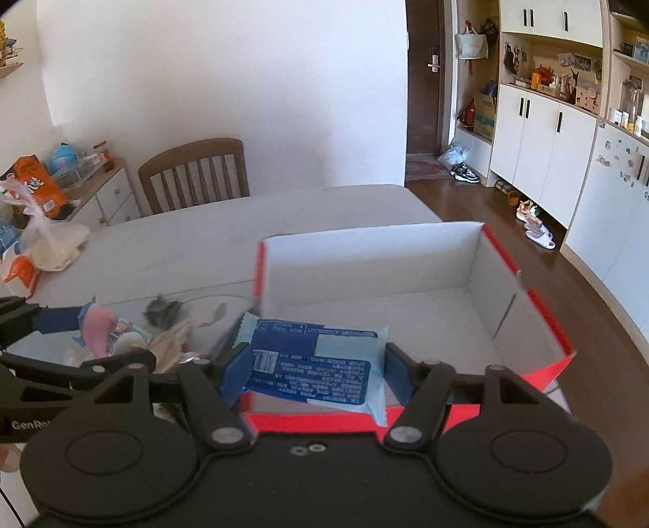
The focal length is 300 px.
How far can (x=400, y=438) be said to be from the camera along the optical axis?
55 mm

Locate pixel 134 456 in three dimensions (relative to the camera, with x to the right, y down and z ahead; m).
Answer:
(-0.036, 0.035, 0.042)

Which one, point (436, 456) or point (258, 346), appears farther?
point (258, 346)

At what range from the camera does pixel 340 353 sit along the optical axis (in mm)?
125

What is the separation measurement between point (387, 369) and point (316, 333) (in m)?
0.035

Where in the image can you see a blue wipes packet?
(314, 363)

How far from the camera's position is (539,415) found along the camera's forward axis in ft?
0.172

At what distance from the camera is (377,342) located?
12.5cm

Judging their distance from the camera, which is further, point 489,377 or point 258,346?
point 258,346

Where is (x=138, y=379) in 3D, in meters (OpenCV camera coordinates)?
(-0.054, 0.031, 0.073)

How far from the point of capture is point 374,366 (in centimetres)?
12.0

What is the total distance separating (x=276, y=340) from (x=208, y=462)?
3.42 inches

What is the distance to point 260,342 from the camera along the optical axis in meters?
0.134

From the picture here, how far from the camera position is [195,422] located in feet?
0.194

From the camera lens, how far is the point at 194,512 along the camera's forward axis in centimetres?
3.3

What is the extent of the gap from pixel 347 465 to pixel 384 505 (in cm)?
1.2

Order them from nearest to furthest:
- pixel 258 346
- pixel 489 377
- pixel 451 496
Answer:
pixel 451 496
pixel 489 377
pixel 258 346

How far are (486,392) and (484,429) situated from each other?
21mm
